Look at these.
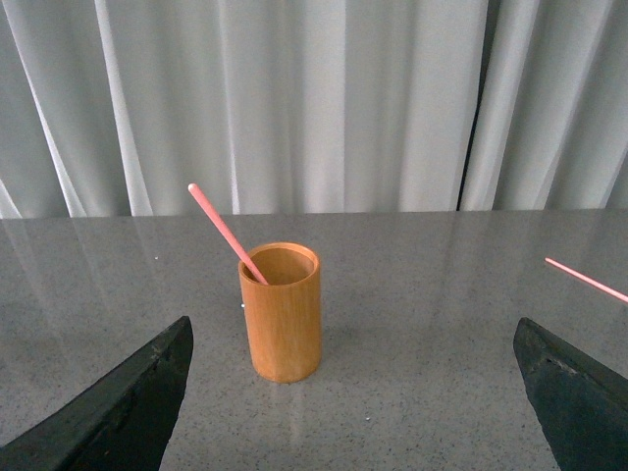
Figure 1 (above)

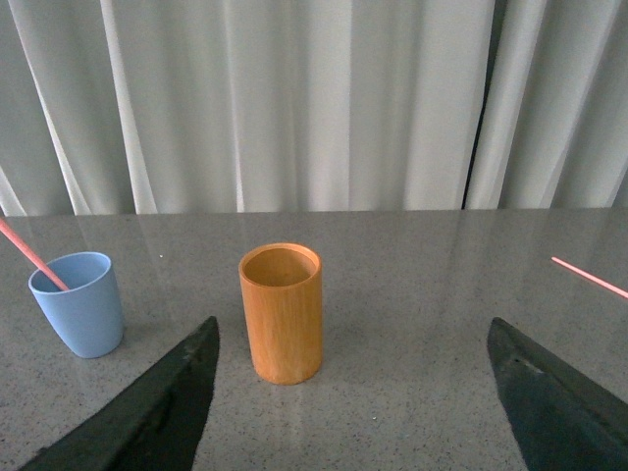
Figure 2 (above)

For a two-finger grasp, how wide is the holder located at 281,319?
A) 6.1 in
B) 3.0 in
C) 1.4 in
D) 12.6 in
B) 3.0 in
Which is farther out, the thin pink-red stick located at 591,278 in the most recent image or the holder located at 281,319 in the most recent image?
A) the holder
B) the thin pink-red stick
B) the thin pink-red stick
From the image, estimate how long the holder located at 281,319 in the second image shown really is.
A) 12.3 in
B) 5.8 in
B) 5.8 in
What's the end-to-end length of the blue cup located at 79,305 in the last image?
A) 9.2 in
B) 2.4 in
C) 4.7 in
C) 4.7 in
